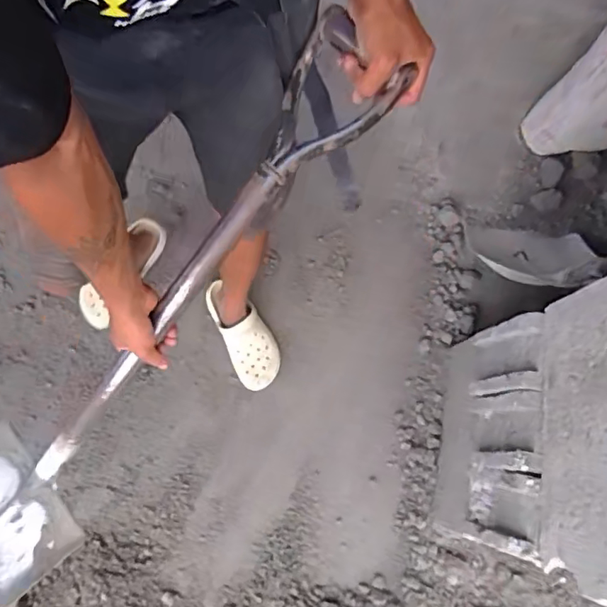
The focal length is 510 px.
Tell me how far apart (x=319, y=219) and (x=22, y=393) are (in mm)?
820

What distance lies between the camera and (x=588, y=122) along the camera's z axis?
49.61 inches

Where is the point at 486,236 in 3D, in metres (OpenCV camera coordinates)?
(0.431, -0.149, 1.314)

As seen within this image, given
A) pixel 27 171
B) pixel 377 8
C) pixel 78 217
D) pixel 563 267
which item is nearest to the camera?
pixel 27 171

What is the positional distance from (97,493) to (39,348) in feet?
1.204

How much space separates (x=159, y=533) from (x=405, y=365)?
26.90 inches

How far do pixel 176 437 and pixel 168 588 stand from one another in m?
0.327

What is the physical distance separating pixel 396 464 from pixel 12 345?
0.934 metres

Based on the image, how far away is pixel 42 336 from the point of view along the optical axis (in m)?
1.135

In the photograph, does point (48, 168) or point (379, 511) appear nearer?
point (48, 168)

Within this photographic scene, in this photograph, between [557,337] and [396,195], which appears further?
[396,195]

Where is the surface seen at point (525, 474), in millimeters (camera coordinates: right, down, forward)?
(326, 263, 782)

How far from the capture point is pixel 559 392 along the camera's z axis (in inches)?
29.95

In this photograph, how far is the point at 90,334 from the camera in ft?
3.782

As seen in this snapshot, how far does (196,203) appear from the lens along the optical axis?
4.077 ft

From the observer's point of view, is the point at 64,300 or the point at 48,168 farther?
the point at 64,300

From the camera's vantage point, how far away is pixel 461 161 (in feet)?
4.538

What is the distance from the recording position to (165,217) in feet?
4.229

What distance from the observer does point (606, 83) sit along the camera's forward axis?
121.0cm

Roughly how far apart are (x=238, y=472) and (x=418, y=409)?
43.6 cm

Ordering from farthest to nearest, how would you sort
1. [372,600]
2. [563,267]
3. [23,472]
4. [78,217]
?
[563,267], [372,600], [23,472], [78,217]

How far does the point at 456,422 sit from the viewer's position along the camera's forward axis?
3.680ft

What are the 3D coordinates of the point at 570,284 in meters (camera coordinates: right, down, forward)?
(0.517, -0.027, 1.080)
